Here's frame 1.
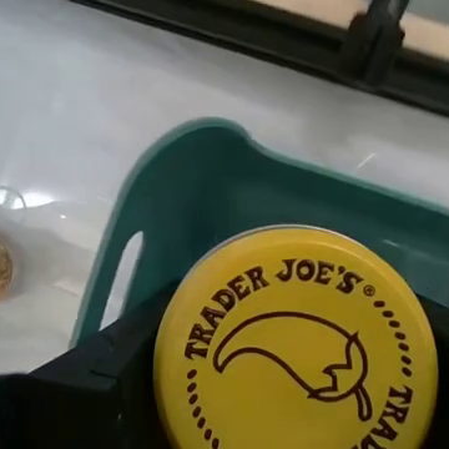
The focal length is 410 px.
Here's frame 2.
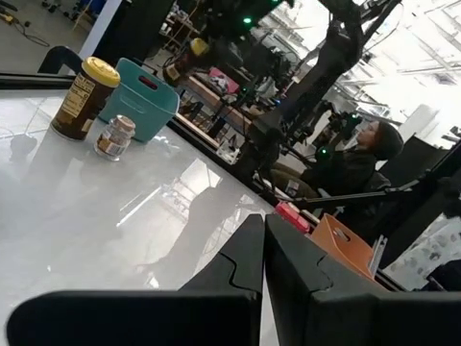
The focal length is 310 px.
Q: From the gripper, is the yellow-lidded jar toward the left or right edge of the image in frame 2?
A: left
